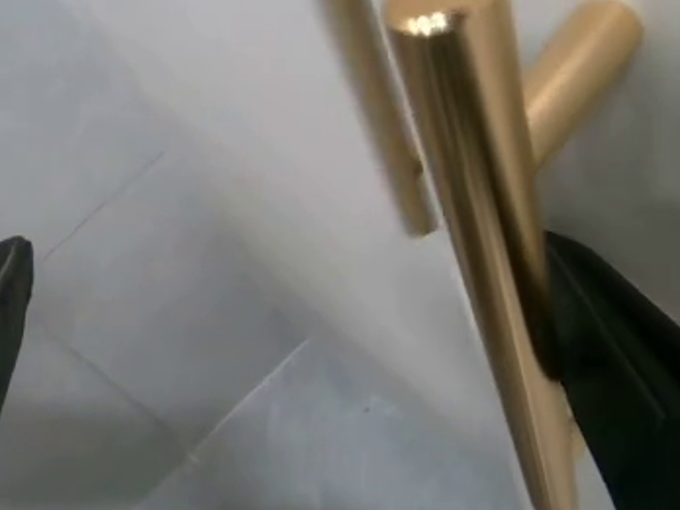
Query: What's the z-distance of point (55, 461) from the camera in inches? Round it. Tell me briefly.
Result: Estimated at 27 in.
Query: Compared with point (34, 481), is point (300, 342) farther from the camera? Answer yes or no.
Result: Yes.
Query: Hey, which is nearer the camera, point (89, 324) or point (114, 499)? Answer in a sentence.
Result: Point (89, 324) sits closer.
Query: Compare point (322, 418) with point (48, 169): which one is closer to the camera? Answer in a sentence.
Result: Pretty sure it's point (48, 169).
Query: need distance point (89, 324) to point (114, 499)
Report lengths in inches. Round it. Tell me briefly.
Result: Approximately 11 in.
